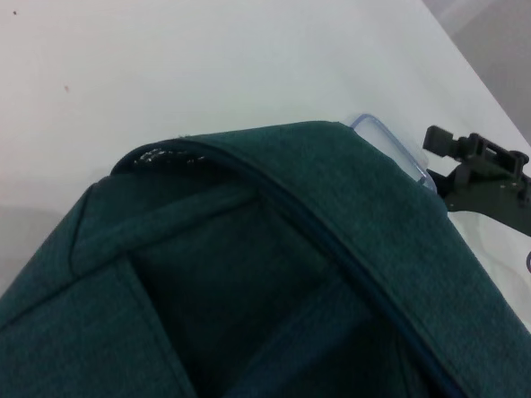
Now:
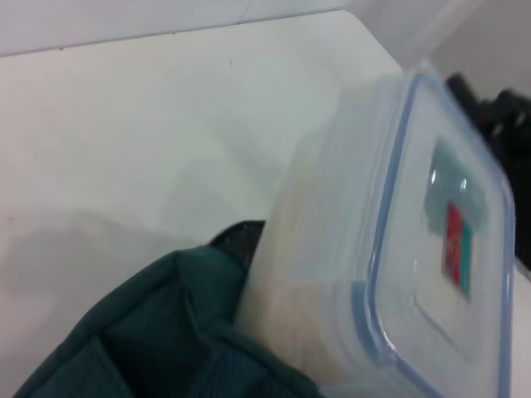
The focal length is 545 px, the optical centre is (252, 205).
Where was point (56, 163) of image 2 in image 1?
[111, 56]
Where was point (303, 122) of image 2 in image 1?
[347, 63]
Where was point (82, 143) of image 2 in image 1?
[137, 42]
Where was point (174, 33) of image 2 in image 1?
out of view
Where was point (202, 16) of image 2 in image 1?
out of view
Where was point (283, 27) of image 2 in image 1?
out of view
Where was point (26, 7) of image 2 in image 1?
out of view
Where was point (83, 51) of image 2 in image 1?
out of view
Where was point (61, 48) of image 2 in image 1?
out of view
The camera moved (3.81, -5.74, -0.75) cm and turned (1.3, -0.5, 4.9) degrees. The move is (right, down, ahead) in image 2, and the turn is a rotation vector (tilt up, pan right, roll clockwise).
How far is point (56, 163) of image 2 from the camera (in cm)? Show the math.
Match in image 1: (111, 56)
Lens distortion: small
With the camera's turn undone = (111, 56) rotated by (-1.3, 0.5, -4.9) degrees = (105, 82)
Disparity in y = 82 − 163 = -81 px
Pixels from centre = 82 − 205 = -123 px
Depth = (focal length × move down − pixels from centre × move ahead) / disparity = (545 × (-5.74) − (-123) × (-0.75)) / (-81) = (-3128.3 − 92.25) / (-81) = -3220.55 / (-81) = 39.8 cm
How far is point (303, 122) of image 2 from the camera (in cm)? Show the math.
Match in image 1: (347, 63)
Lens distortion: small
With the camera's turn undone = (347, 63) rotated by (-1.3, 0.5, -4.9) degrees = (339, 68)
Disparity in y = 68 − 122 = -54 px
Pixels from centre = 68 − 205 = -137 px
Depth = (focal length × move down − pixels from centre × move ahead) / disparity = (545 × (-5.74) − (-137) × (-0.75)) / (-54) = (-3128.3 − 102.75) / (-54) = -3231.05 / (-54) = 59.8 cm
